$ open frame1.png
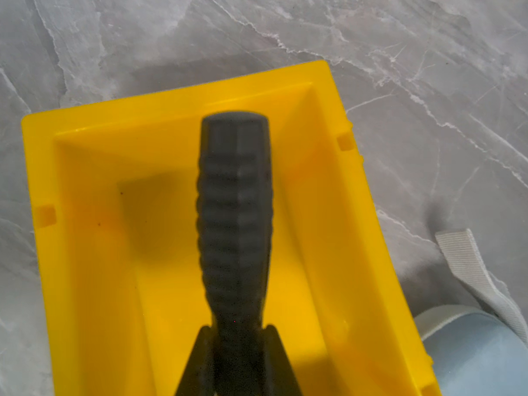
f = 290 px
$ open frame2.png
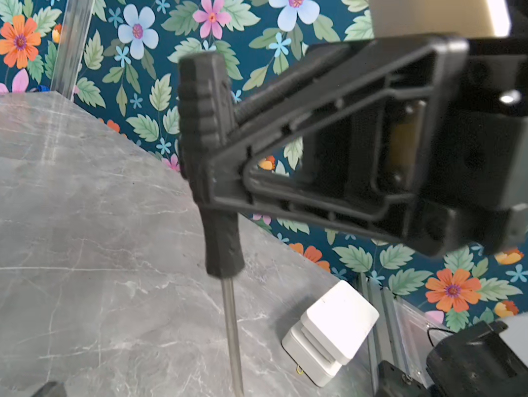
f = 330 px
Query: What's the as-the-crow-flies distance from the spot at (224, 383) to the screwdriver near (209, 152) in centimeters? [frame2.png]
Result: 28.9 cm
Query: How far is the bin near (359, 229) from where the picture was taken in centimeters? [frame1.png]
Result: 11.1 cm
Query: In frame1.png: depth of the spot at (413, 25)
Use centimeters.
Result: 23.3 cm
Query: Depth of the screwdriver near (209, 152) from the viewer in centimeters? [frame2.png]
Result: 10.4 cm
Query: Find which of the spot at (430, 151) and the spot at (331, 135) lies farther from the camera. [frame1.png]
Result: the spot at (430, 151)
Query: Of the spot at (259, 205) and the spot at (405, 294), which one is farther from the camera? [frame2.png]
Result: the spot at (405, 294)
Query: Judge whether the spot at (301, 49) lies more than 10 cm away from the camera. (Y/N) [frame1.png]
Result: Y
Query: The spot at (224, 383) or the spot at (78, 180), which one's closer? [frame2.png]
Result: the spot at (224, 383)
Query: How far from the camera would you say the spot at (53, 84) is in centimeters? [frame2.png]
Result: 64.1 cm
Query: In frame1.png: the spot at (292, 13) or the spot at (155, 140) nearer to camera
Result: the spot at (155, 140)
